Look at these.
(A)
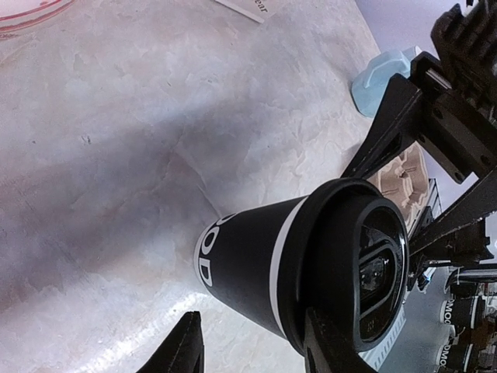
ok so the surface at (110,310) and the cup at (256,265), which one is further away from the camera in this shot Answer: The surface at (110,310) is farther.
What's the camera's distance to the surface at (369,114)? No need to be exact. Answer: Roughly 14 inches.
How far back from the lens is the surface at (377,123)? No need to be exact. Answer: 6 inches or so.
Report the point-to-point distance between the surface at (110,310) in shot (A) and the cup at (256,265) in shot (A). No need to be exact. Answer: Just about 4 inches.
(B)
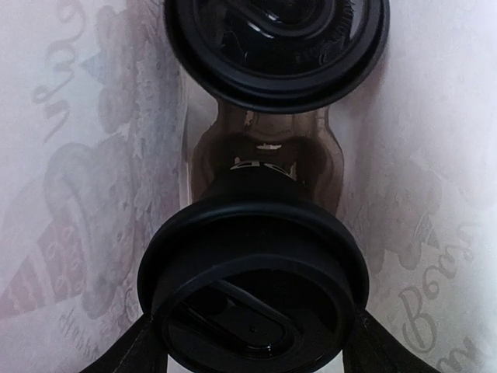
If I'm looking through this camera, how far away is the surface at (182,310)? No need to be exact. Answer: 3 inches.
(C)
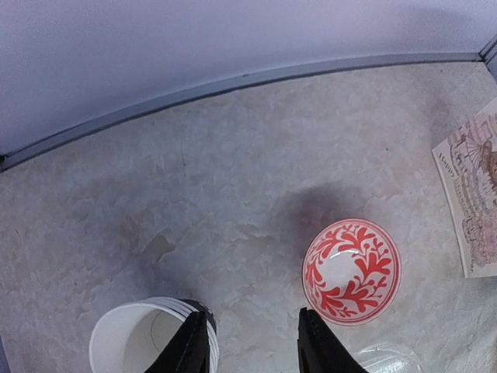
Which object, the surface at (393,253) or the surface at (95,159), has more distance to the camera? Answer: I'd go with the surface at (95,159).
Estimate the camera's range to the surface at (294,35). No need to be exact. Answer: It's 14 inches away.
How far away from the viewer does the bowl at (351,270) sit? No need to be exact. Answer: The bowl at (351,270) sits about 12 inches away.
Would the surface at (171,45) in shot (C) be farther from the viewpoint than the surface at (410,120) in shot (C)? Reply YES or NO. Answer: NO
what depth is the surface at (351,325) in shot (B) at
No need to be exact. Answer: About 3 inches from the camera.
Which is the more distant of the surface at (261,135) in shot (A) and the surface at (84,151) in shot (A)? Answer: The surface at (261,135) in shot (A) is deeper.
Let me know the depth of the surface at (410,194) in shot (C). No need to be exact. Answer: Its depth is about 14 inches.
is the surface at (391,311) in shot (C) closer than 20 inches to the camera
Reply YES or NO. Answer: YES
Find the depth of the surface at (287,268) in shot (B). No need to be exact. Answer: Maybe 3 inches.
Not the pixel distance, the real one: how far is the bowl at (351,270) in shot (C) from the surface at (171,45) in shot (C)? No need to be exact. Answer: Estimated: 14 inches.
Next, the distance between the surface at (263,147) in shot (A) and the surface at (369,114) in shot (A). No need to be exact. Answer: About 8 inches, straight-line.
